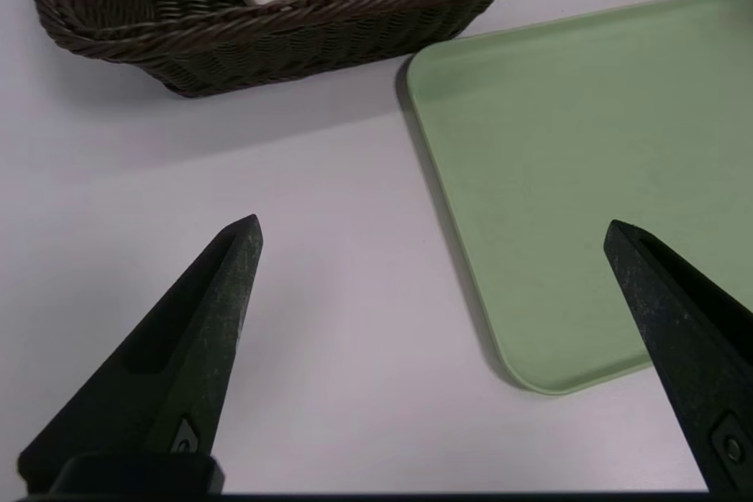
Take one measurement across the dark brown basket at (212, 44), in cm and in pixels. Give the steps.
Real span ≈ 24.8 cm
Opposite edges: (55, 40), (440, 40)
Span in pixels = 440 - 55 = 385 px
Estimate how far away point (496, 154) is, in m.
0.343
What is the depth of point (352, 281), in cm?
31.0
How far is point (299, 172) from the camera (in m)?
0.332
